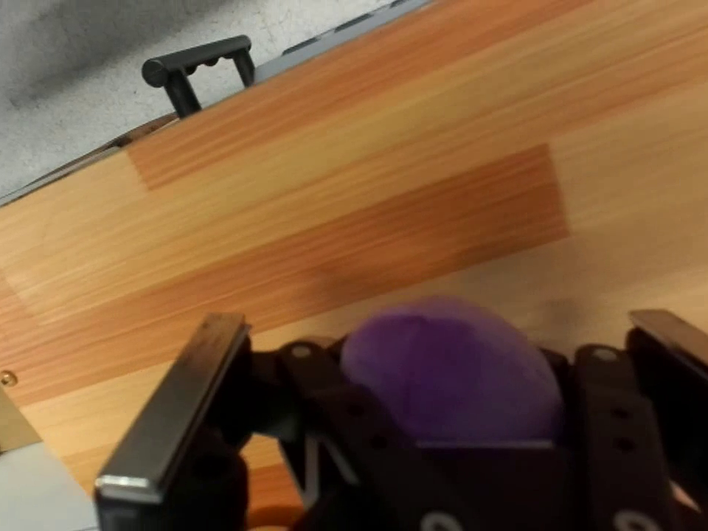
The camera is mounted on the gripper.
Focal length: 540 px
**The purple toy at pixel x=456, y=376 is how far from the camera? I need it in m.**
0.115m

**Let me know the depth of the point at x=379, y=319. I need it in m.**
0.139m

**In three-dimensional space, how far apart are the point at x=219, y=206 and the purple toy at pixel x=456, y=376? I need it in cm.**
9.8cm

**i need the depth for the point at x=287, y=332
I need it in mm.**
194mm

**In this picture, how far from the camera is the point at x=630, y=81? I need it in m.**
0.149m

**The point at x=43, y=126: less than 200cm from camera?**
Yes

